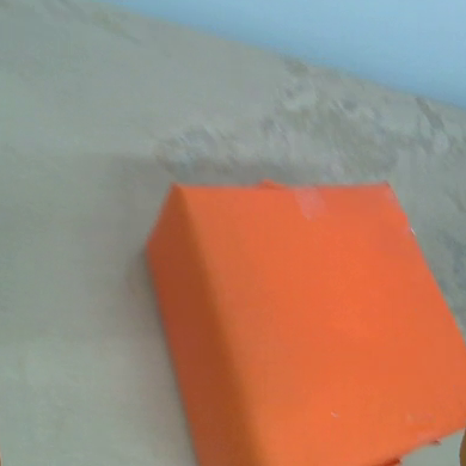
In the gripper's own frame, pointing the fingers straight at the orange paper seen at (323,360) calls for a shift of 5 centimeters to the right and 6 centimeters down.
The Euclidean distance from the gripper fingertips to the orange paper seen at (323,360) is 13 centimeters.
